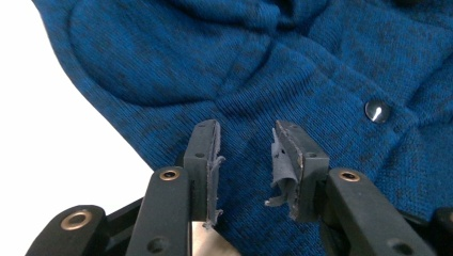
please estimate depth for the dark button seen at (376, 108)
The camera is 10.1 cm from the dark button seen at (376, 108).
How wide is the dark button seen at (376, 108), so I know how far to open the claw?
The dark button seen at (376, 108): about 1.0 cm.
